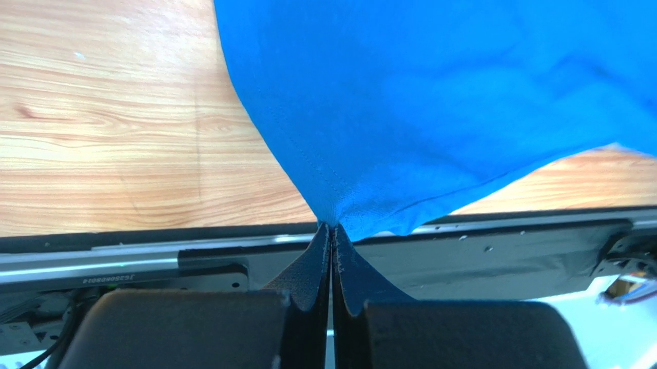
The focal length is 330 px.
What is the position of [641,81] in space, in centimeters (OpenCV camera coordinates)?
(24.5, -8.4, 26.2)

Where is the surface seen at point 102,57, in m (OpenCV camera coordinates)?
(-0.122, -0.069, 0.175)

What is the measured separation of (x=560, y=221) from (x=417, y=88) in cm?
25.3

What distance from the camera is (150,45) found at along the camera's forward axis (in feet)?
0.580

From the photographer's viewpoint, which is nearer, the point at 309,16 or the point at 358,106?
the point at 309,16

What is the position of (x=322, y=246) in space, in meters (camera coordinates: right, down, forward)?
(-0.004, 0.020, 0.113)

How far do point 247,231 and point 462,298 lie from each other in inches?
10.29

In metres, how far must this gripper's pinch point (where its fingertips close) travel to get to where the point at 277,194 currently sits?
0.109

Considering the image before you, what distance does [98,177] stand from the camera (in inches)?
8.28

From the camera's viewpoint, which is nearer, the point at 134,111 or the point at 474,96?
the point at 134,111

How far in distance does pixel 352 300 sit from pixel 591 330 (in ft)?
2.116

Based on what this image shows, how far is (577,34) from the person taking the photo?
0.757 feet

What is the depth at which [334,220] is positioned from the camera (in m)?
0.167

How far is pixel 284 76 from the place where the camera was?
0.645ft

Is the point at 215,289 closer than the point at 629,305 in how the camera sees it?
Yes

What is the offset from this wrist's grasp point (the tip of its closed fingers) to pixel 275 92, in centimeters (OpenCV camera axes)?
(-3.4, -7.6, 5.1)

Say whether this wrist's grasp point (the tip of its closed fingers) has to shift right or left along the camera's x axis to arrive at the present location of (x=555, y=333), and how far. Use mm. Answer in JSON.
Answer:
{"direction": "right", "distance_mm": 21}

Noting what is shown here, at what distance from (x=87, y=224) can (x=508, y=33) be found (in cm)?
31.0

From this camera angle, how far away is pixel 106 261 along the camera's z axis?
247 millimetres

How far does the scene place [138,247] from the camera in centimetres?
24.9

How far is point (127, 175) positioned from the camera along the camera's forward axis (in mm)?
214

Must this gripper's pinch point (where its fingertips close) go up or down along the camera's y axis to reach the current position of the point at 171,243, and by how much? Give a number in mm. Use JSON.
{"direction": "down", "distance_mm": 24}

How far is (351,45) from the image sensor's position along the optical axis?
19.3cm

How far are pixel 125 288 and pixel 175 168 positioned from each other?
10.7cm

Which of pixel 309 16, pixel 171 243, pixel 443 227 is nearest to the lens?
pixel 309 16

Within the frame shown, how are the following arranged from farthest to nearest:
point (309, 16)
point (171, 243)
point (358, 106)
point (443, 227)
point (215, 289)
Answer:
point (443, 227) → point (215, 289) → point (171, 243) → point (358, 106) → point (309, 16)

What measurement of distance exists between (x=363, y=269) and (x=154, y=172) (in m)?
0.179
